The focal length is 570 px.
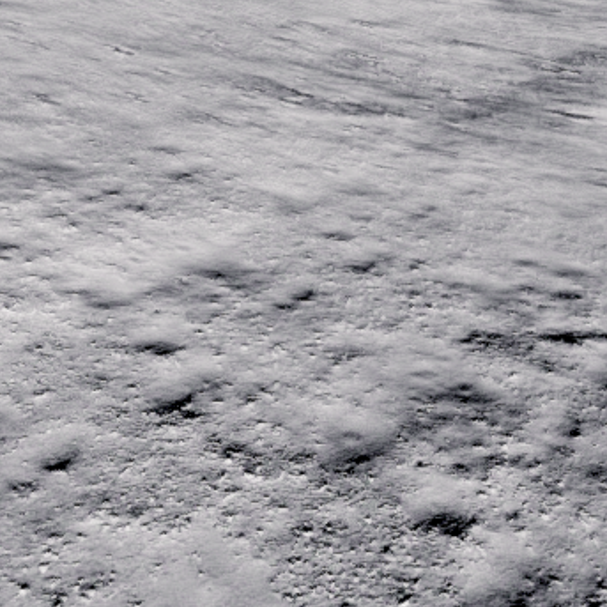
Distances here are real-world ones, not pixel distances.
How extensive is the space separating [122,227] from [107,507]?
5.32 m

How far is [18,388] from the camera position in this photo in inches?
258

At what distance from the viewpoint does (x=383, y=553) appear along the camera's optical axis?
5.09 meters

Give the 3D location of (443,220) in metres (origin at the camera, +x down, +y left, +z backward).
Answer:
(-1.52, -2.70, -11.00)

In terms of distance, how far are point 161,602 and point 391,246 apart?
7.00m

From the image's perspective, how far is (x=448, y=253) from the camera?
9.96m

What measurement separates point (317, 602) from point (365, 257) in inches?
238

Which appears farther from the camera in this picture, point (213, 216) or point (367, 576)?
point (213, 216)

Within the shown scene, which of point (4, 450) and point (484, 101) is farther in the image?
point (484, 101)

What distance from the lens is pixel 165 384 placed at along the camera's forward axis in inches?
267

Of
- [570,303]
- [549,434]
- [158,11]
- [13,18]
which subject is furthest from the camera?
[158,11]

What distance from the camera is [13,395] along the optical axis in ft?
21.2

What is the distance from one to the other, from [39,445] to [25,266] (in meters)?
3.38

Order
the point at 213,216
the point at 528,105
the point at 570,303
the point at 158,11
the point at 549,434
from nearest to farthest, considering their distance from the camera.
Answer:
the point at 549,434, the point at 570,303, the point at 213,216, the point at 528,105, the point at 158,11

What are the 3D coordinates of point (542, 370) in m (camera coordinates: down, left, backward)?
(0.95, -3.29, -7.54)

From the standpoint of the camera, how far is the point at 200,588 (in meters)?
4.70

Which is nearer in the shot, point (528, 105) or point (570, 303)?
point (570, 303)

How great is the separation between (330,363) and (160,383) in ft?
6.99

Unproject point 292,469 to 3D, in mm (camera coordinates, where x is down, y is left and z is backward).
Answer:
(1792, 105, -5850)

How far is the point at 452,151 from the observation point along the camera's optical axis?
13978mm

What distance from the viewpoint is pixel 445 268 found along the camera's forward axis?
9.55 m

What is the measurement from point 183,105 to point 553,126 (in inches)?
394

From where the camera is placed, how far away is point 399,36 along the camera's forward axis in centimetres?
2215
